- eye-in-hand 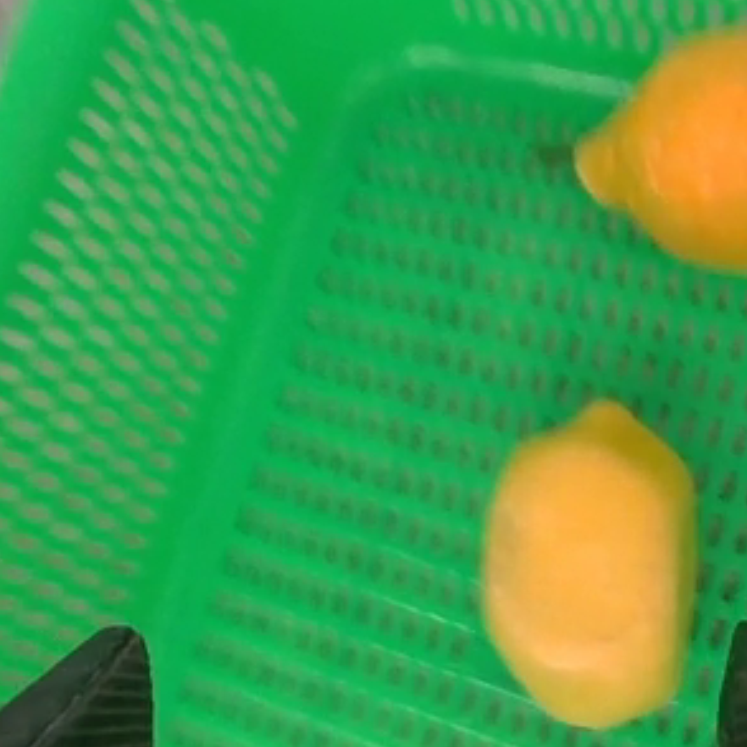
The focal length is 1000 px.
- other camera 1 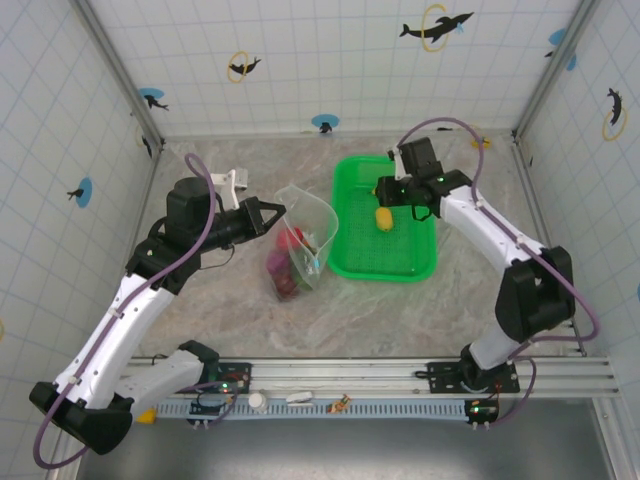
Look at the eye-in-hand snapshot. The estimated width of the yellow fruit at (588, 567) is 4.6 cm.
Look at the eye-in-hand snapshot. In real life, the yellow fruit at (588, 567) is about 7.0 cm long.
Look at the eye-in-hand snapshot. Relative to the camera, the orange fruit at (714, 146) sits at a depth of 21.6 cm.
